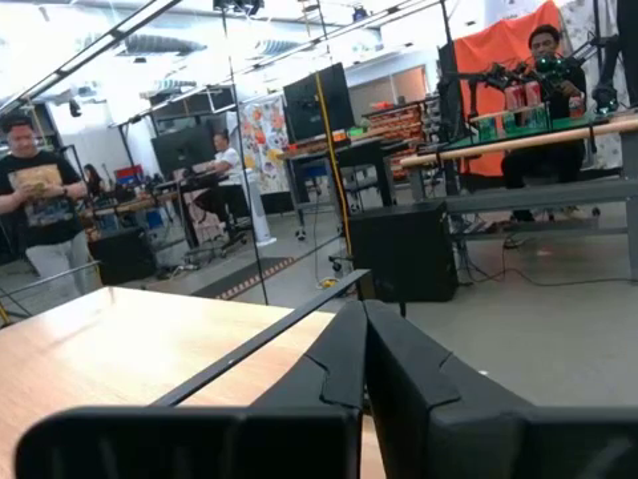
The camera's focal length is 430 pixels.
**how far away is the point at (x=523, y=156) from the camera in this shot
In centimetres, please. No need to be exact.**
278 cm

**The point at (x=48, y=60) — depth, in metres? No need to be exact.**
4.24 m

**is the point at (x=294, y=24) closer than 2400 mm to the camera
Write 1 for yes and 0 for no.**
0

